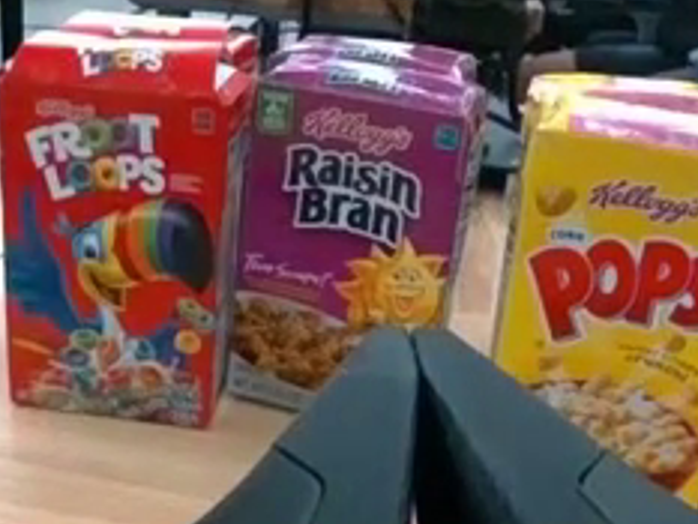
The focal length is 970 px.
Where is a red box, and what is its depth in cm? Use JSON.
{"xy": [121, 109], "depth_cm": 30.8}
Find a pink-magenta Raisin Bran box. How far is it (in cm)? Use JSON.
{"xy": [366, 139], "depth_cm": 31.7}
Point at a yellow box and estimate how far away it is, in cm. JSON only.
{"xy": [645, 199], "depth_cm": 30.5}
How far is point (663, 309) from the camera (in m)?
0.311
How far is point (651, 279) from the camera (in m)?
0.311
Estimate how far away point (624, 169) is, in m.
0.306
